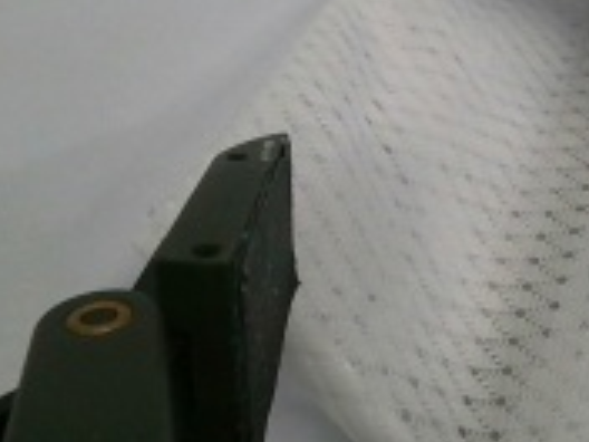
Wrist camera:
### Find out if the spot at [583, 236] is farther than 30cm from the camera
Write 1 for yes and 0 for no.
0

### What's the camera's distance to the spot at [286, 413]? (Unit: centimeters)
roughly 14.0cm

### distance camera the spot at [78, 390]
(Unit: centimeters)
roughly 6.4cm

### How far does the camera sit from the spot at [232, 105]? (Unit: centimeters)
roughly 16.4cm

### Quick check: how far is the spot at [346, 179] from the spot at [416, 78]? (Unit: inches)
roughly 1.4in

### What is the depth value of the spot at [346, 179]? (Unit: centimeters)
roughly 16.2cm

